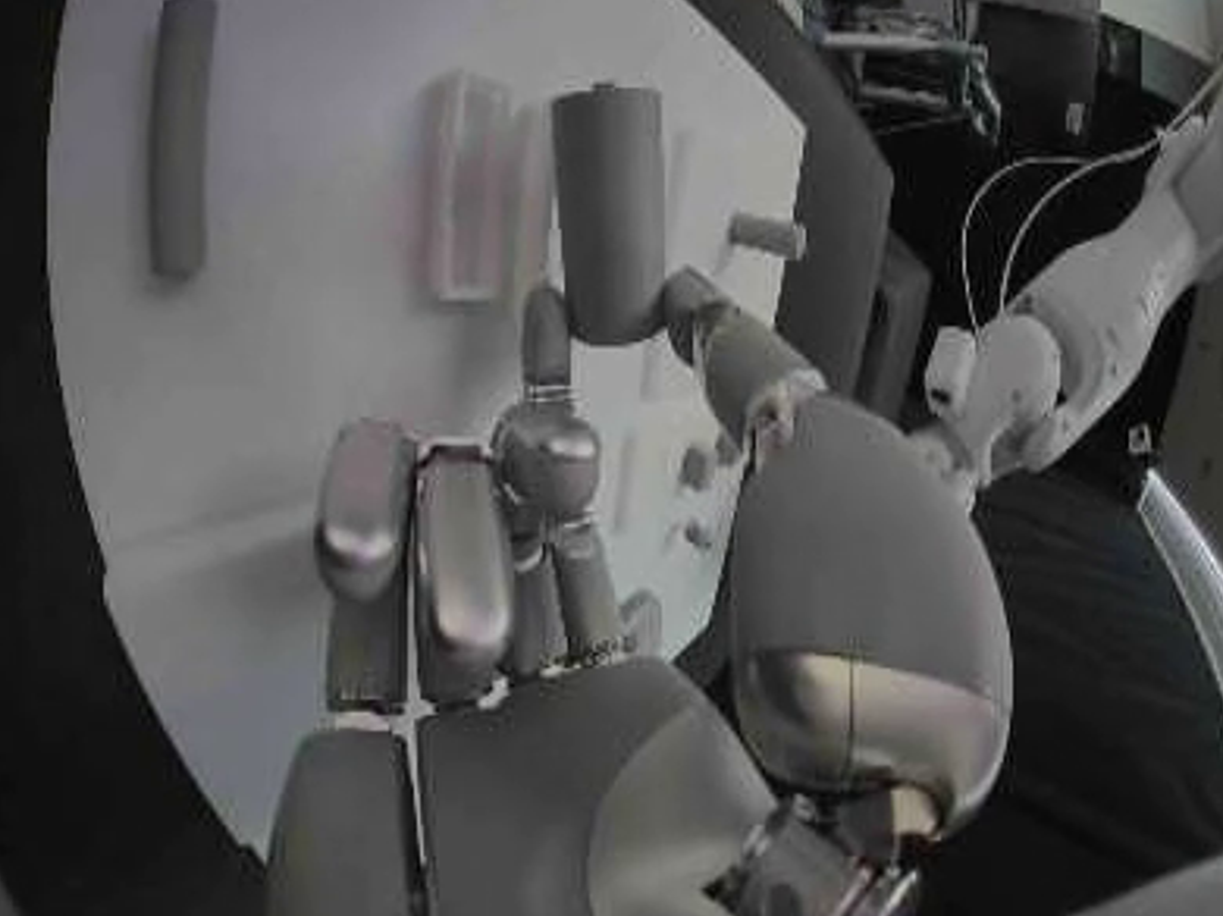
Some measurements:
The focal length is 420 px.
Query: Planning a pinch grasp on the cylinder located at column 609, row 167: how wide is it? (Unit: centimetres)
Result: 3.1 cm
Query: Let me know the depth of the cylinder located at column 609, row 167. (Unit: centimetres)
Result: 10.8 cm
